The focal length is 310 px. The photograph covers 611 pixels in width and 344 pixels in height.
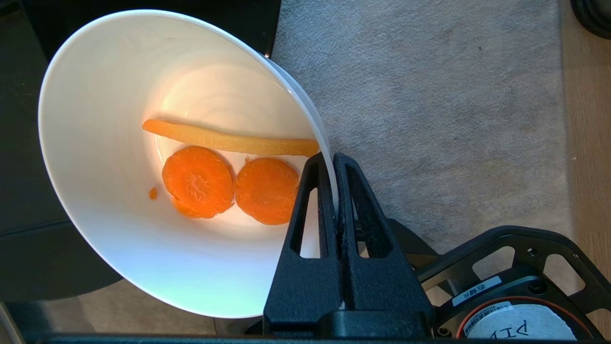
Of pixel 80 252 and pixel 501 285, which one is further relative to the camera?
pixel 80 252

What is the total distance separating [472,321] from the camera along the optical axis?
23.4cm

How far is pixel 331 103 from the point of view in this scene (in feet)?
2.328

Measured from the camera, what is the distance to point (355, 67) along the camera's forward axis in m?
0.678

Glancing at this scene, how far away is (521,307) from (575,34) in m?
0.658

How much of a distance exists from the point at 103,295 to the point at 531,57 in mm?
1363

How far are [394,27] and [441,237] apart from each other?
513 mm

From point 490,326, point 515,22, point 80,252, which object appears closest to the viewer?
point 490,326

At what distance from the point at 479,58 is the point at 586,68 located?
213 millimetres

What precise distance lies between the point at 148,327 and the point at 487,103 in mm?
1197

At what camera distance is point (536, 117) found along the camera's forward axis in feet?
2.101

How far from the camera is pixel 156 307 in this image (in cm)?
99.6

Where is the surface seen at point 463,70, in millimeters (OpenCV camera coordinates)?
(327, -215, 639)

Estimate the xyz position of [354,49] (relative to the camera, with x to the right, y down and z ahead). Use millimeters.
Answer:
(102, -270, 670)

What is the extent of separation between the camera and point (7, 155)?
373 millimetres

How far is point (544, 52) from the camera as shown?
1.971ft

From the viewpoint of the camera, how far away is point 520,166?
2.276ft

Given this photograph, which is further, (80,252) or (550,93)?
(550,93)

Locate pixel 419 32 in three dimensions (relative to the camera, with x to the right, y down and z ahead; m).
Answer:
(0.233, -0.294, 0.635)

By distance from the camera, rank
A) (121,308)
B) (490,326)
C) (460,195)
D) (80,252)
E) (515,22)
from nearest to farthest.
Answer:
(490,326), (80,252), (515,22), (460,195), (121,308)

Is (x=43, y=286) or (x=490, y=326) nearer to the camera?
(x=490, y=326)

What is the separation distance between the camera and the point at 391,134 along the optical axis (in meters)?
0.714

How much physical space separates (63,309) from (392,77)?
4.315 feet
